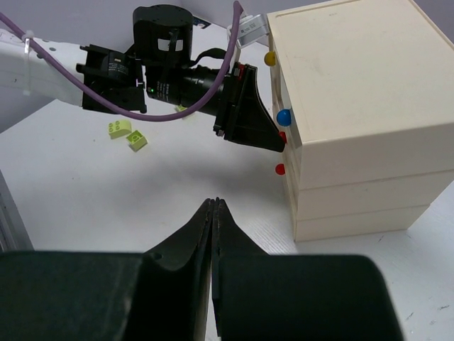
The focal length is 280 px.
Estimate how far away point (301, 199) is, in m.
0.315
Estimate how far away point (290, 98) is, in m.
0.274
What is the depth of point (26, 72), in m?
0.318
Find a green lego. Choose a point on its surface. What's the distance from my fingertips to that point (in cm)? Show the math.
Where the fingertips would meet: at (215, 205), depth ≈ 14.9 cm
Green lego: at (120, 128), depth ≈ 62.7 cm
Ahead = object depth - fingertip depth = 62.7 - 14.9 = 47.8 cm
Right of the fingertips ≈ -23.4 cm
Down from the fingertips ≈ -12.2 cm
Distance = √(ahead² + right² + down²) = √(47.8² + (-23.4)² + (-12.2)²) = 54.6 cm
